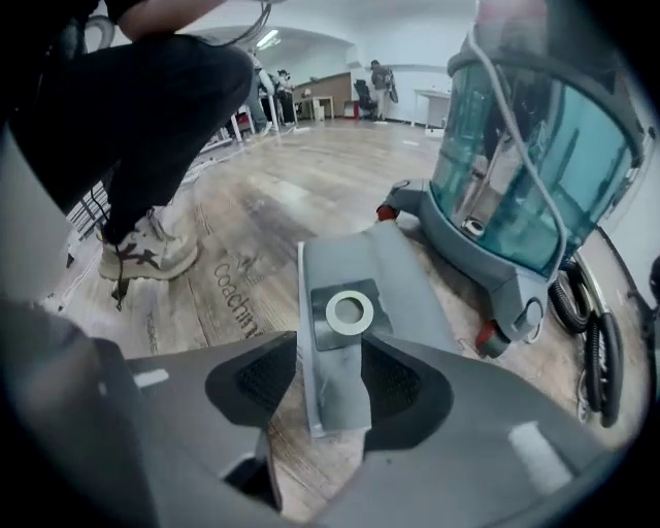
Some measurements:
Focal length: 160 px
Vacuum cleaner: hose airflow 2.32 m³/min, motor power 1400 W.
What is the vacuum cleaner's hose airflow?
The vacuum cleaner's hose airflow is 2.32 m³/min.

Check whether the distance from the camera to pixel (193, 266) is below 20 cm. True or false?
false

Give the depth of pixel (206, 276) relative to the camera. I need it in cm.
27.5 cm.

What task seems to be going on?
The gripper seems to be picking up or handling a grey plastic part beside a vacuum cleaner.

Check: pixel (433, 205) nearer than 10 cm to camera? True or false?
false

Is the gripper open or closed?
The gripper is closed on a grey plastic part.

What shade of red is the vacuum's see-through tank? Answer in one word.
Teal

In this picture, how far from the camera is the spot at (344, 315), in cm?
The camera is 21.2 cm from the spot at (344, 315).

